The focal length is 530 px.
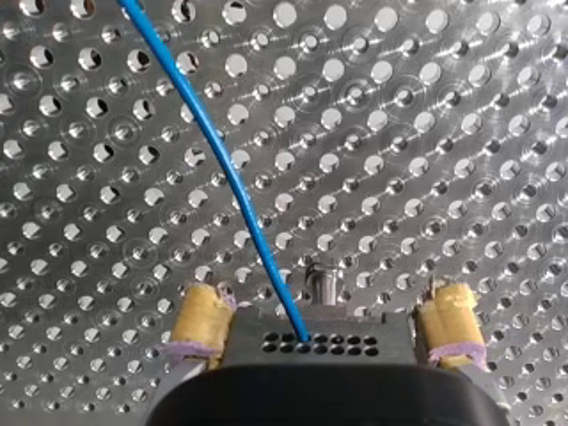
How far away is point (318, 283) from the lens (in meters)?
0.25

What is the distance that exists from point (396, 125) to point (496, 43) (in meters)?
0.05

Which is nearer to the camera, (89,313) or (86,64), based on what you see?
(86,64)

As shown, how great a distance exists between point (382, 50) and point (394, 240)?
0.09 metres

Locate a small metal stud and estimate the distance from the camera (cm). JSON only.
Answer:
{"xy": [325, 279], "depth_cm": 25.1}

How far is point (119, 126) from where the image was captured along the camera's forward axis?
240 mm

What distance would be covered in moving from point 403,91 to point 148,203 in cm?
12.6

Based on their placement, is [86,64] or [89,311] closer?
[86,64]

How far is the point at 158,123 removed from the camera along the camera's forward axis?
23.7 centimetres

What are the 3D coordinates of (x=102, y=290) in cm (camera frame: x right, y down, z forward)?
(-9.1, 3.9, 27.6)

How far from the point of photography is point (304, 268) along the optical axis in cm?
26.2

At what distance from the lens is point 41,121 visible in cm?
24.1

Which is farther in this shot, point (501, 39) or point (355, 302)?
point (355, 302)

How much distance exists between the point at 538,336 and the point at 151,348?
20.4 cm

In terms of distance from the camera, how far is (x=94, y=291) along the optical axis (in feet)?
0.91

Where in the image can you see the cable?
(226, 169)

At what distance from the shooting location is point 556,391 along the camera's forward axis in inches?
11.05

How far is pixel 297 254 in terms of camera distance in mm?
259

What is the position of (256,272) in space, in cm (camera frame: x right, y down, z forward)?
(-1.4, 3.0, 26.5)
